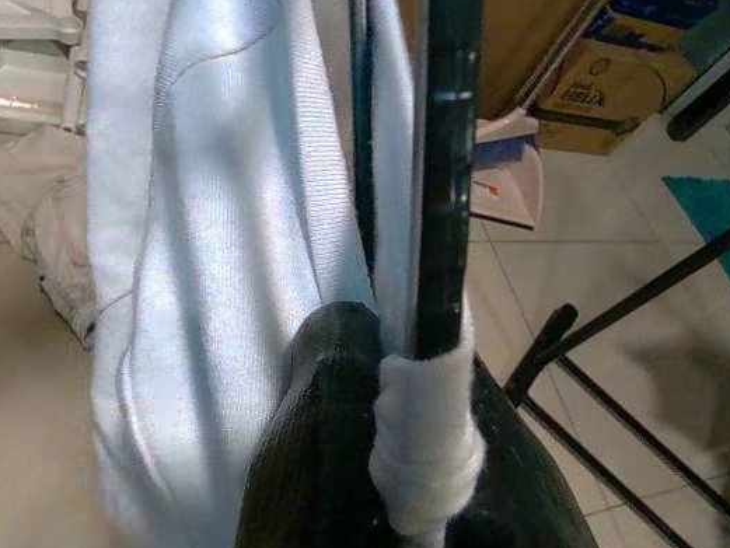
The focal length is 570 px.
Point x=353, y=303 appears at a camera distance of eighty-nine millimetres.
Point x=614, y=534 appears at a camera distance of nine hundred thirty-one millimetres.
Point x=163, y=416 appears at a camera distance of one hundred eight millimetres.
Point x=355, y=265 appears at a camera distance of ninety-four millimetres.
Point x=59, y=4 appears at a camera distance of one thousand one millimetres.
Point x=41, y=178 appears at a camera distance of eight hundred fifty-seven millimetres.
